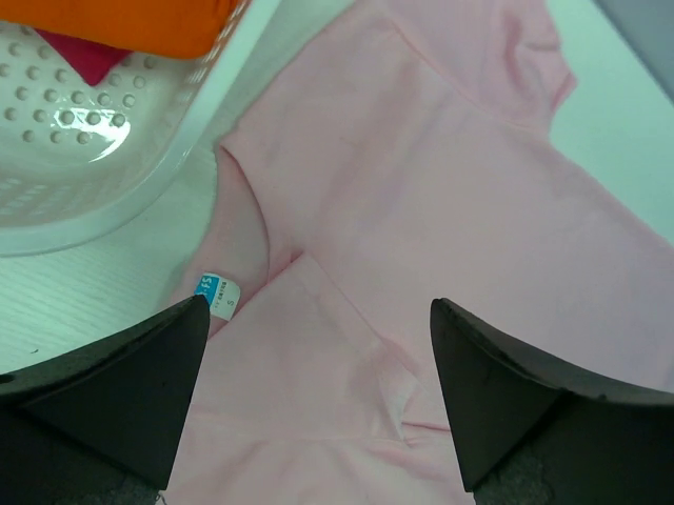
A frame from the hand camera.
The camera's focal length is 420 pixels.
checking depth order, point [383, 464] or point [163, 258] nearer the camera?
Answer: Point [163, 258]
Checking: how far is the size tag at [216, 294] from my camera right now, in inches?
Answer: 10.4 in
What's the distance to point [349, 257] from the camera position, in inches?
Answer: 11.6 in
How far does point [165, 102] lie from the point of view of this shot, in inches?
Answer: 9.1 in
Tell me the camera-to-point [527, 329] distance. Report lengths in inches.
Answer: 14.5 in
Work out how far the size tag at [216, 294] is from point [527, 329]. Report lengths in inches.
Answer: 10.7 in
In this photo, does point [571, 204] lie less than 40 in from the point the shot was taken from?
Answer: Yes
